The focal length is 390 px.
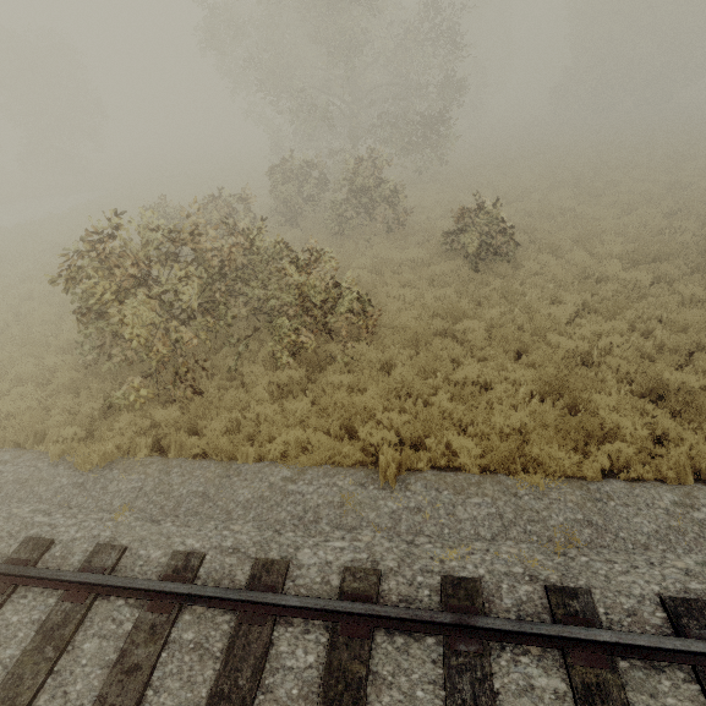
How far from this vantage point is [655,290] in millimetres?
9607

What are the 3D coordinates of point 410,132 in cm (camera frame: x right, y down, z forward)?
(315, -1209, 2178)

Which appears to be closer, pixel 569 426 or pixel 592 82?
pixel 569 426

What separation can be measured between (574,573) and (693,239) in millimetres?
12312

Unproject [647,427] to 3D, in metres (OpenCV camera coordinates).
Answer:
(4.52, 1.15, 5.99)

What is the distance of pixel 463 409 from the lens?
22.2 ft

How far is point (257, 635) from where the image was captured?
3770 millimetres

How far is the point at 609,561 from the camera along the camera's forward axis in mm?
4153

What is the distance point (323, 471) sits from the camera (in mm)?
5710

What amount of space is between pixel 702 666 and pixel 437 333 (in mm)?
6850

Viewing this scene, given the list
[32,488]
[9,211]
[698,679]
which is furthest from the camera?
[9,211]

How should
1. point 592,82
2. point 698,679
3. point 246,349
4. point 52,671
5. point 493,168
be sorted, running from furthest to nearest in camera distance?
point 592,82 > point 493,168 > point 246,349 > point 52,671 > point 698,679

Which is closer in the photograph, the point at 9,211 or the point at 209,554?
the point at 209,554

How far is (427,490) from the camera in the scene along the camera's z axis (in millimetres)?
5231

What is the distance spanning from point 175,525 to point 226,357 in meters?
4.41

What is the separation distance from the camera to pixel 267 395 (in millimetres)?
7354

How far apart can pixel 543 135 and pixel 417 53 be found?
18873 millimetres

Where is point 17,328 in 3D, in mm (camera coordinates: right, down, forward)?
(-9471, -678, 11050)

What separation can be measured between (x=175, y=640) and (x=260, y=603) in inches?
35.7

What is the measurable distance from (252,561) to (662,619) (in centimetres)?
413

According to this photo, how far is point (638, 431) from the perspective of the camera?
18.6 ft

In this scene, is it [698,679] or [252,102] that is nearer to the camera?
[698,679]

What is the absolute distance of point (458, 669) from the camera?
3400 millimetres
